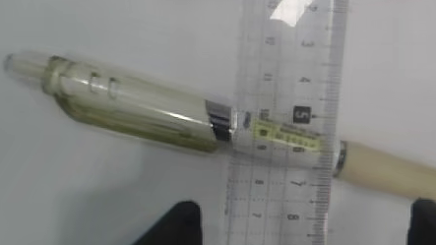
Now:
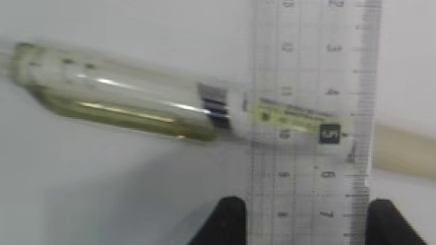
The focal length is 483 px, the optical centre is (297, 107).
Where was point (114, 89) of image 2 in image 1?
[132, 101]
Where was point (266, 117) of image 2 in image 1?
[263, 133]
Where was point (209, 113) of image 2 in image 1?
[213, 127]
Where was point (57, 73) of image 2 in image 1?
[84, 84]
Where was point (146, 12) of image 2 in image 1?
[163, 36]
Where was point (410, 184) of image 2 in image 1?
[388, 201]
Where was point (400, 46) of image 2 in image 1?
[383, 78]
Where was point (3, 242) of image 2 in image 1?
[18, 235]
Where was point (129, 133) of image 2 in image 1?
[140, 142]
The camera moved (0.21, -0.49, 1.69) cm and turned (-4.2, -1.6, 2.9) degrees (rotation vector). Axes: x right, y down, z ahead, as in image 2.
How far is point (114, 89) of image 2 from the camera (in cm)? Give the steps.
Match in image 1: (132, 101)
Lens distortion: small
Without the rotation = (132, 101) rotated by (4.2, 1.6, -2.9) degrees = (145, 74)
Disparity in x = 145 − 114 = 31 px
Pixels from centre = 145 − 297 = -152 px
Depth = (focal length × move right − pixels from centre × move ahead) ÷ disparity = (483 × 0.21 − (-152) × 1.69) ÷ 31 = (101.43 − (-256.88)) ÷ 31 = 358.31 ÷ 31 = 11.6 cm
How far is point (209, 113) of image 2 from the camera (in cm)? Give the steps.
Match in image 1: (213, 127)
Lens distortion: small
Without the rotation = (213, 127) rotated by (4.2, 1.6, -2.9) degrees = (227, 95)
Disparity in x = 227 − 209 = 18 px
Pixels from centre = 227 − 297 = -70 px
Depth = (focal length × move right − pixels from centre × move ahead) ÷ disparity = (483 × 0.21 − (-70) × 1.69) ÷ 18 = (101.43 − (-118.3)) ÷ 18 = 219.73 ÷ 18 = 12.2 cm
